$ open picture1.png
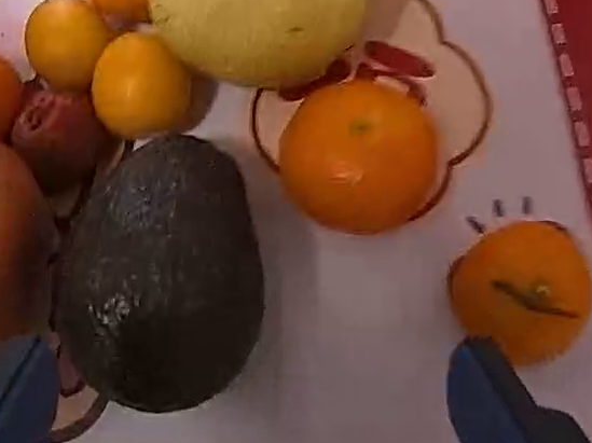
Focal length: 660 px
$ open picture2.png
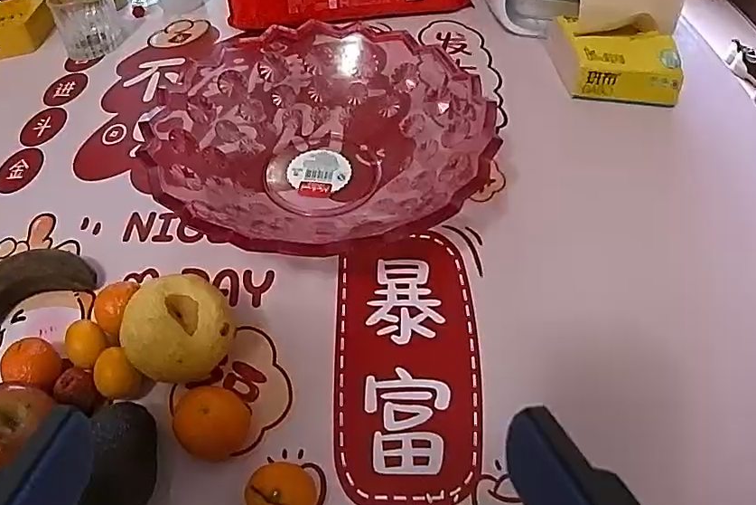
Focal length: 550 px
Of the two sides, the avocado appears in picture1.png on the left.
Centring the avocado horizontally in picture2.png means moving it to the right.
